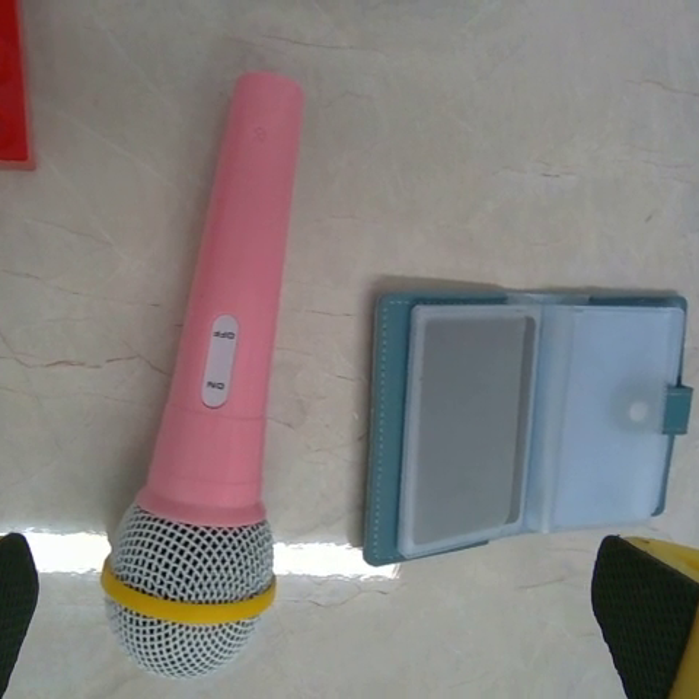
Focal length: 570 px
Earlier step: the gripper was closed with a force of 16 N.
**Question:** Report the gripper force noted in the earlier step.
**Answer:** The gripper was closed with a force of 16 N.

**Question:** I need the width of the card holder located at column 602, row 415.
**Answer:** About 10.1 cm.

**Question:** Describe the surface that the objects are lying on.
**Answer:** A glossy, pale marble-look surface

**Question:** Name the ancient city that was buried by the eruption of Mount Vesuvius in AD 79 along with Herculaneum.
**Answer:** Pompeii

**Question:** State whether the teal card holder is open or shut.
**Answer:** The teal card holder is open, showing its clear plastic sleeves.

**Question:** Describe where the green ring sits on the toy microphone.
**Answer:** The ring around the microphone's mesh head is yellow, not green.

